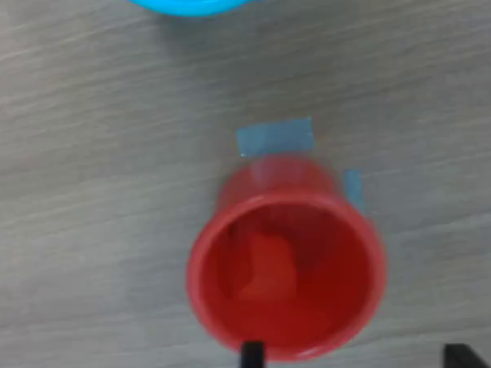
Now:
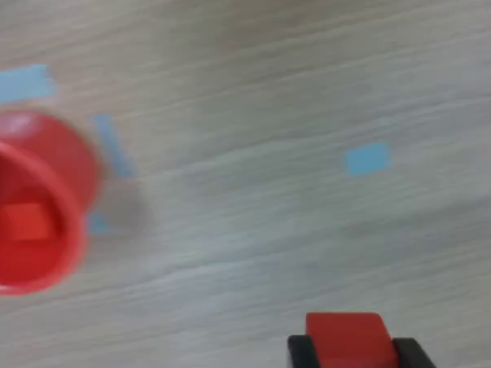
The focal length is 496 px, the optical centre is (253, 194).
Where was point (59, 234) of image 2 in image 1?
[302, 294]
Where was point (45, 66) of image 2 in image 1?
[310, 119]
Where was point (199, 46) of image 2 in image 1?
[477, 104]
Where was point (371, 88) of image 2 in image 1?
out of view
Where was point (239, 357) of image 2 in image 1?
out of view
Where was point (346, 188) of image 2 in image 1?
out of view
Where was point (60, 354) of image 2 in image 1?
out of view
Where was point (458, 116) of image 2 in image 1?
out of view
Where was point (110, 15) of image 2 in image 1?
[392, 71]
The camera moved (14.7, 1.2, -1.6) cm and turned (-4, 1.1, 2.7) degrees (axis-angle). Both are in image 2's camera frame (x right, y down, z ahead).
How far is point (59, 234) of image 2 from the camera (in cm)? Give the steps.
Match in image 1: (302, 294)
Lens distortion: small
Without the rotation = (302, 294) rotated by (4, -1.1, -2.7) degrees = (296, 256)
Disparity in x = 296 - 59 = 237 px
Pixels from centre = 296 - 253 = 43 px
Depth = (focal length * move right - pixels from centre * move ahead) / disparity = (496 * 14.7 - 43 * (-1.6)) / 237 = (7291.2 - (-68.8)) / 237 = 7360 / 237 = 31.1 cm
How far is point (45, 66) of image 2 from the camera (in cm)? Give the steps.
Match in image 1: (310, 119)
Lens distortion: small
Without the rotation = (310, 119) rotated by (4, -1.1, -2.7) degrees = (297, 81)
Disparity in x = 297 - 45 = 252 px
Pixels from centre = 297 - 253 = 44 px
Depth = (focal length * move right - pixels from centre * move ahead) / disparity = (496 * 14.7 - 44 * (-1.6)) / 252 = (7291.2 - (-70.4)) / 252 = 7361.6 / 252 = 29.2 cm
